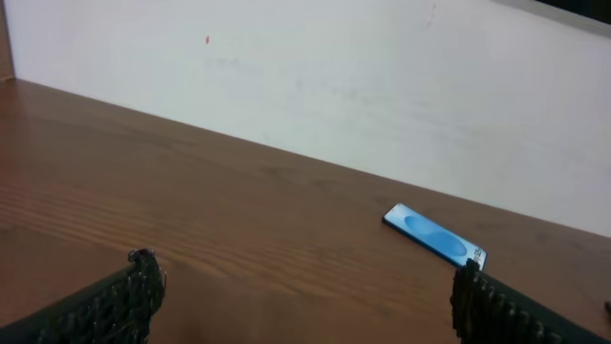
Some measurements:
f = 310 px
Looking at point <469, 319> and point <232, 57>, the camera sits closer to point <469, 319>.
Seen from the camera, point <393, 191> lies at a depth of 0.601 metres.
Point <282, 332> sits 0.282 metres from the camera.
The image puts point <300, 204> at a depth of 0.471 metres.
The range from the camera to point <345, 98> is 0.579 metres.
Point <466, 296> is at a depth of 0.089 metres.
